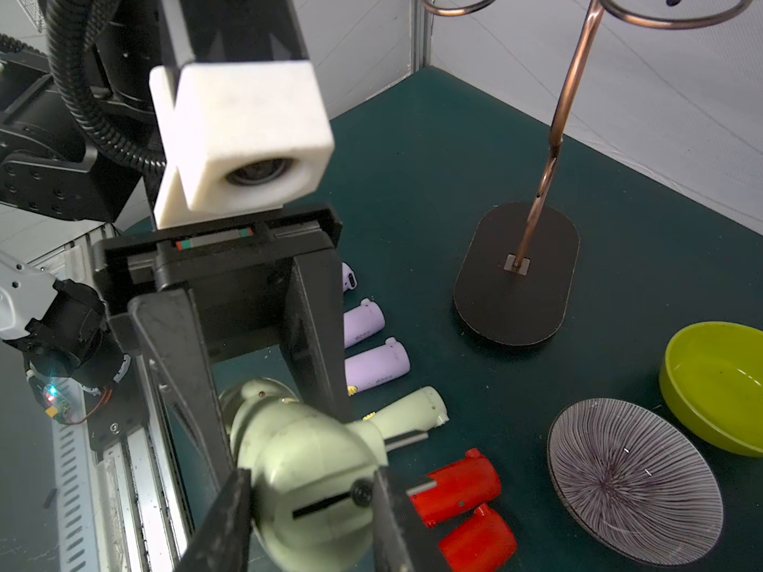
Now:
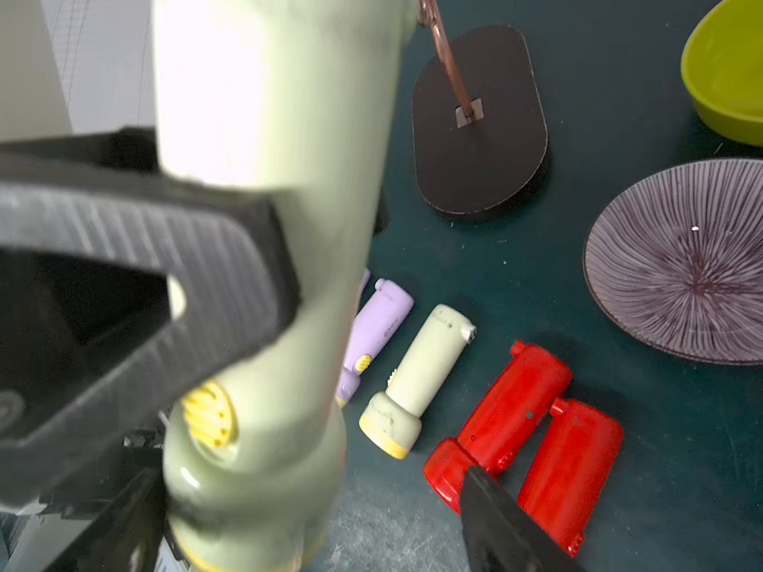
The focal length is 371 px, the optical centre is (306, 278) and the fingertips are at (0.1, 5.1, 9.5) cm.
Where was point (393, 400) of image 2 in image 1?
[359, 434]
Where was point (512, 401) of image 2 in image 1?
[452, 488]
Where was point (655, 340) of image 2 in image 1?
[570, 504]
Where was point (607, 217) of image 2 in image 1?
[577, 408]
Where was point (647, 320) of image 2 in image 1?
[566, 488]
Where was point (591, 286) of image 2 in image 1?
[549, 446]
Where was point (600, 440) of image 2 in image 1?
[500, 547]
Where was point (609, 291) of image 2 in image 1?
[555, 456]
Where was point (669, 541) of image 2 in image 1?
out of view
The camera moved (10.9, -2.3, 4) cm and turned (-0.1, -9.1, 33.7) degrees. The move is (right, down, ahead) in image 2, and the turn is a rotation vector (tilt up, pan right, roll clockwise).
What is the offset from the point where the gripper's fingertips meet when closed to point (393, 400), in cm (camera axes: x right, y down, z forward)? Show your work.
Same point in image 1: (359, 434)
Lens distortion: small
Corrected for the turn = (359, 434) rotated by (0.1, 9.1, -33.7) degrees = (501, 366)
Parallax in x = 501 − 393 = 108 px
Pixels from centre = 501 − 306 = 195 px
Depth = (focal length × move right − pixels from centre × move ahead) ÷ parallax = (371 × 10.9 − 195 × 4) ÷ 108 = (4043.9 − 780) ÷ 108 = 3263.9 ÷ 108 = 30.2 cm
Right of the camera ≈ 7.1 cm
Down from the camera ≈ 9.3 cm
Offset = (right, down, depth) − fingertips = (7.1, 9.3, 30.2) − (0.1, 5.1, 9.5) = (7.0, 4.2, 20.7) cm
Would the fingertips close on that exact spot? no
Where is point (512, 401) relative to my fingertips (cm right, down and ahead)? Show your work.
Same point in image 1: (452, 488)
Lens distortion: small, but non-square pixels can throw off triangulation
Depth ≈ 25.8 cm
Right of the camera ≈ 14.3 cm
Down from the camera ≈ 8.0 cm
Offset = (right, down, depth) − fingertips = (14.3, 8.0, 25.8) − (0.1, 5.1, 9.5) = (14.2, 2.9, 16.3) cm
Would the fingertips close on that exact spot? no
